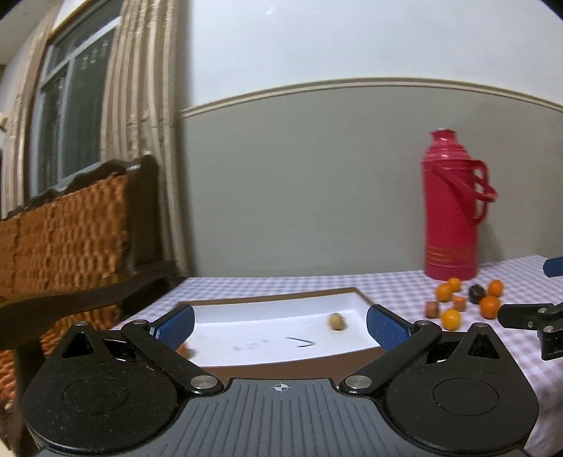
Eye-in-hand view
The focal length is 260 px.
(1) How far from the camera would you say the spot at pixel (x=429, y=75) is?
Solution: 600 mm
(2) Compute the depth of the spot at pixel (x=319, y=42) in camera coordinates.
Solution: 659 mm
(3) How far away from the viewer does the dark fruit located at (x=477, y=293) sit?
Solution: 386 mm
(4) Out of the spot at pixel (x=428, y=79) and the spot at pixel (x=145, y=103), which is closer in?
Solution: The spot at pixel (x=428, y=79)
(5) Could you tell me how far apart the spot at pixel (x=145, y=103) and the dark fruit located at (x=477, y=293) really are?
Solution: 1065 mm
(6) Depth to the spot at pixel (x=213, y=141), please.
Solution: 763 mm
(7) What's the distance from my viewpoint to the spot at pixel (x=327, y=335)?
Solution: 383 mm
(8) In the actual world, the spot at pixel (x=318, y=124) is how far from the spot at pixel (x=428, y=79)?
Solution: 387 mm
